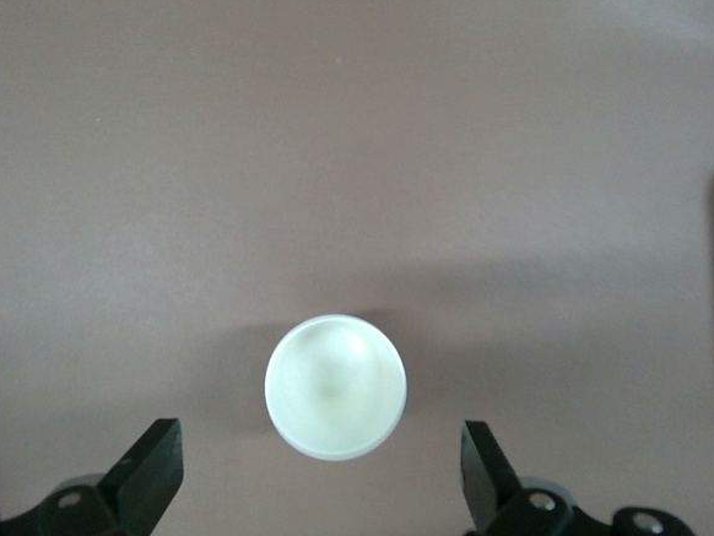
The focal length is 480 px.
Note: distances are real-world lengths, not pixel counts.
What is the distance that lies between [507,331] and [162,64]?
31.9 cm

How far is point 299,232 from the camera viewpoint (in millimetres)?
344

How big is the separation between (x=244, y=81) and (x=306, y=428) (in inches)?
9.62

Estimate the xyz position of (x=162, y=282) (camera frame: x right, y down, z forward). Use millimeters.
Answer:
(-137, 10, 332)

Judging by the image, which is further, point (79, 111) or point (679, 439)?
point (679, 439)

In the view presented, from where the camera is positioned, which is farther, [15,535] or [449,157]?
[449,157]

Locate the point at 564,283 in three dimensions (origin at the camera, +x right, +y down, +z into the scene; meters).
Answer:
(0.159, 0.012, 0.365)

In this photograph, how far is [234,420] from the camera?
1.098ft

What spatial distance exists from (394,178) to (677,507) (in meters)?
0.335

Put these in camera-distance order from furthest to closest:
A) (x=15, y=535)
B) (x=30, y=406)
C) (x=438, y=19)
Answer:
1. (x=438, y=19)
2. (x=30, y=406)
3. (x=15, y=535)

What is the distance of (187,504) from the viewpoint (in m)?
0.329

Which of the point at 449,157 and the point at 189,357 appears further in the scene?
the point at 449,157

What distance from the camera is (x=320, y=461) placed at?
0.341 meters

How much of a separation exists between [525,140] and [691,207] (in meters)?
0.146

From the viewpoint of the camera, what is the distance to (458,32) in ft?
1.188

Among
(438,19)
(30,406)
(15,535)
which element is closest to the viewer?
(15,535)

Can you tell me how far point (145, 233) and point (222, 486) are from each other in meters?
0.186

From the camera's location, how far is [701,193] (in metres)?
0.380

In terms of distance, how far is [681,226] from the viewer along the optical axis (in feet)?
1.238

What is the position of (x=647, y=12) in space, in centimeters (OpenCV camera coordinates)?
(23.3, -20.5, 38.0)

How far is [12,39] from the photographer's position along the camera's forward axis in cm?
32.6

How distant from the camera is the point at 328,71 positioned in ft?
1.147

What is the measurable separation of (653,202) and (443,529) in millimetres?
298
